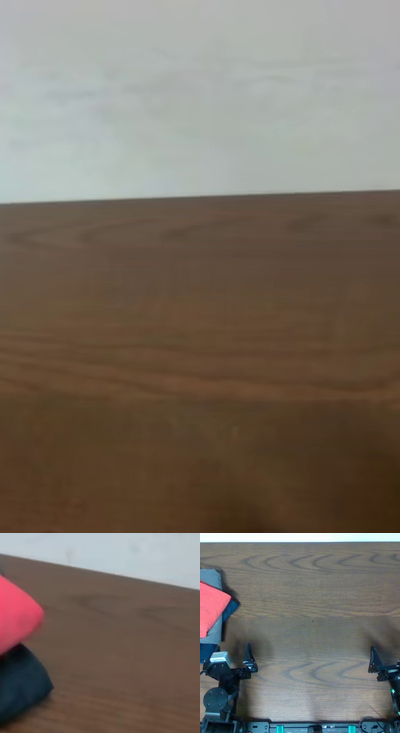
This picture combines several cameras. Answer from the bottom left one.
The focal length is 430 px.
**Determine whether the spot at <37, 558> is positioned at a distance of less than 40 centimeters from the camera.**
no

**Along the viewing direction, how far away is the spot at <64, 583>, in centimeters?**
It's roughly 56.9 centimeters from the lens.

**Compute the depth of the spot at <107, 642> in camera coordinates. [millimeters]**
Roughly 458 millimeters.

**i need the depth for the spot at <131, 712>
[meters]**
Estimated at 0.367 meters.

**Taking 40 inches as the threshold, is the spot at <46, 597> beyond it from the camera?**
no

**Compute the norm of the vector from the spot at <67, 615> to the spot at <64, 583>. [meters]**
Approximately 0.090 meters.

